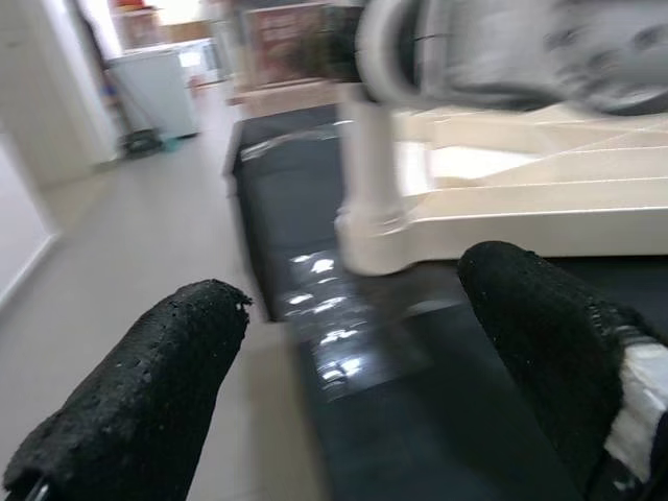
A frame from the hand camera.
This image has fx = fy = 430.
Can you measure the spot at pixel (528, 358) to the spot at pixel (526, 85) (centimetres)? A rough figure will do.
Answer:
14 centimetres
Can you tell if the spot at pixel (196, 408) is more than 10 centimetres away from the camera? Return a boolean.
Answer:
false
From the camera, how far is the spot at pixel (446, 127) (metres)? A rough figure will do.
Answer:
0.49 metres
